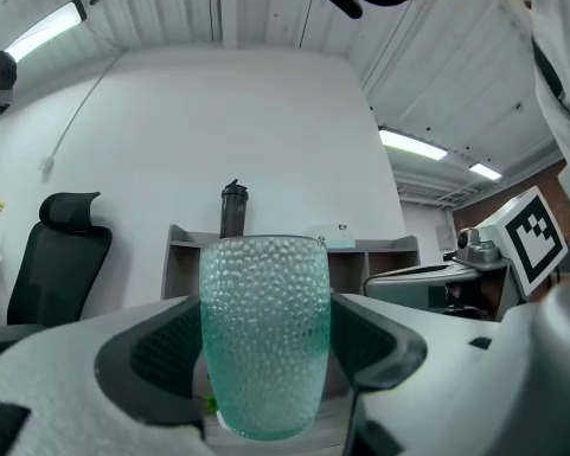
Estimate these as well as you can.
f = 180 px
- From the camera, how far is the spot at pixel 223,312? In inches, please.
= 2.7
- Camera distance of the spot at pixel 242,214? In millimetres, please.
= 560
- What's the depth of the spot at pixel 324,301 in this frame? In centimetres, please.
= 7.9
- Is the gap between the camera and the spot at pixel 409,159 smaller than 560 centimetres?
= yes
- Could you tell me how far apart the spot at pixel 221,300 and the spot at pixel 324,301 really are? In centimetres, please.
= 4.5
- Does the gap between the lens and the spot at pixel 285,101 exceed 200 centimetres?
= no
